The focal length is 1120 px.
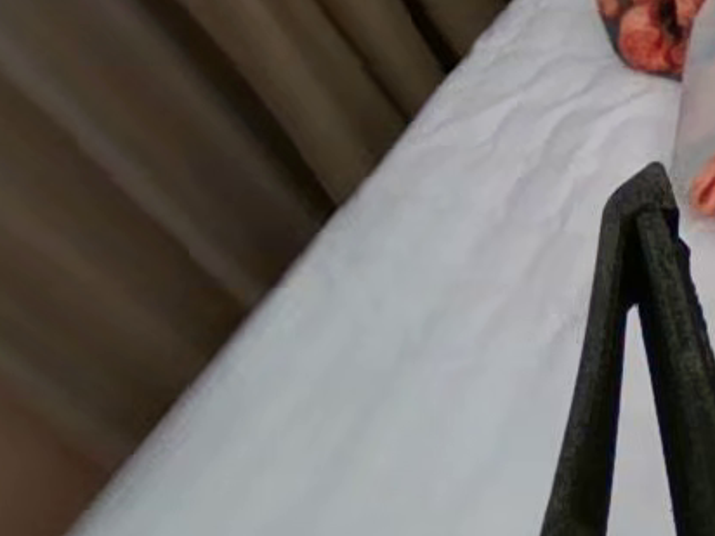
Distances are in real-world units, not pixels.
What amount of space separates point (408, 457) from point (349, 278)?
0.682 ft

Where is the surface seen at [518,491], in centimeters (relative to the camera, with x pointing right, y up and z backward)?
(11.0, -15.3, -76.5)

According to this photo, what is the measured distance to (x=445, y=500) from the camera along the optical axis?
2.637 ft

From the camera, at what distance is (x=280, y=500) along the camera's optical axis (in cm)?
90.0

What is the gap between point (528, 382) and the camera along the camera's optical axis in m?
0.812

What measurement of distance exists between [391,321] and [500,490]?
0.207 m

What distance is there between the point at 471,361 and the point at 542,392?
77 mm

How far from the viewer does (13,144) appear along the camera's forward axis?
4.770 feet

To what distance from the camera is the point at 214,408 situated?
1.009m

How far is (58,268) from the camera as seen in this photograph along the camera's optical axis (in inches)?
59.21

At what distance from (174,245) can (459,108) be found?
0.614 meters

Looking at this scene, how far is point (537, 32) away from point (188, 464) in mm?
491

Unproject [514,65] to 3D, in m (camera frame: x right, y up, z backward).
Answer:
(0.145, 0.188, -1.033)

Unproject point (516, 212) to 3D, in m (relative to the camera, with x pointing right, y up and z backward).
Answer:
(0.131, 0.046, -0.920)

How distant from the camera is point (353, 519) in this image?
2.784ft

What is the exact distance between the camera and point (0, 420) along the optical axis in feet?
4.957

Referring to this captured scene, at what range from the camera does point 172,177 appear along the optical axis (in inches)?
60.82
